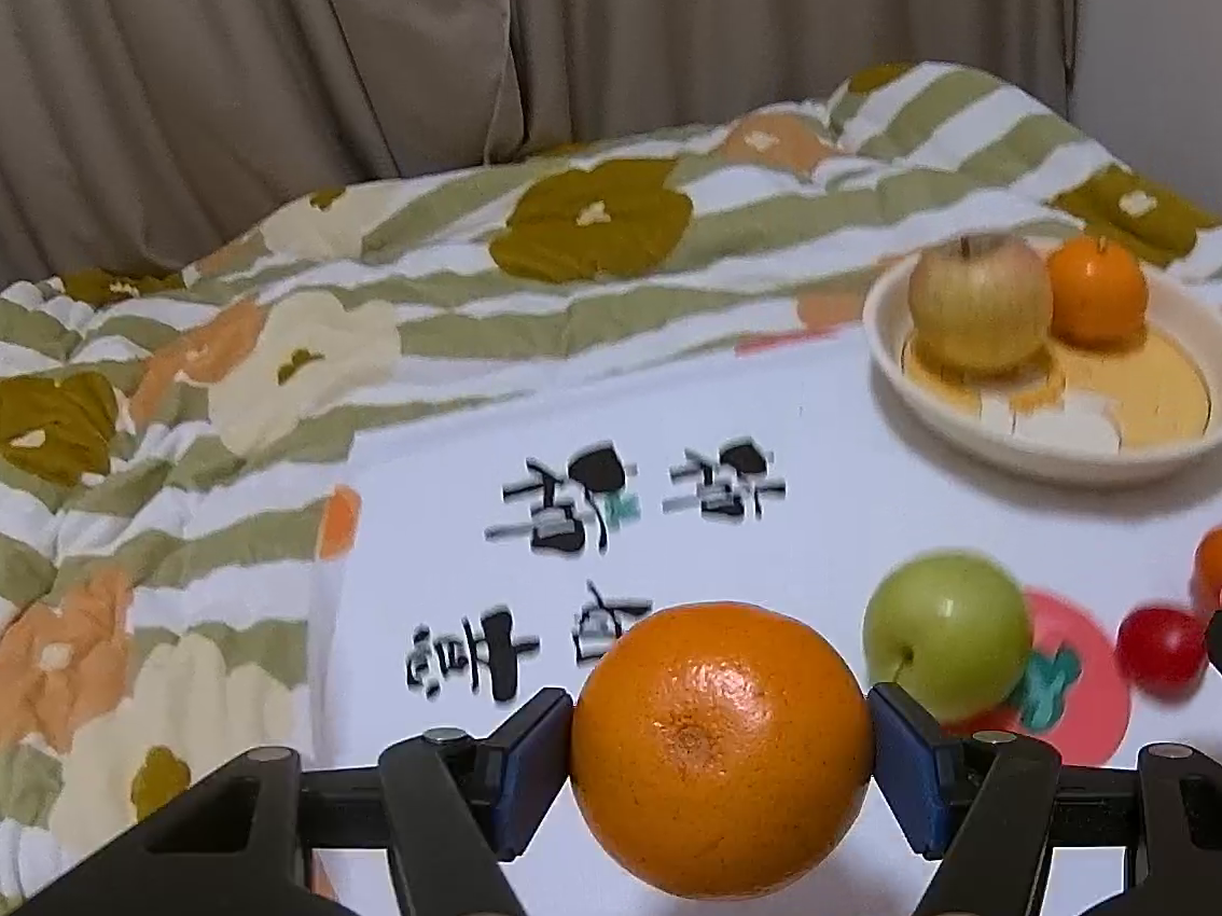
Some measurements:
Measure the width of the orange at 723,727 from the image.
approximately 0.052 m
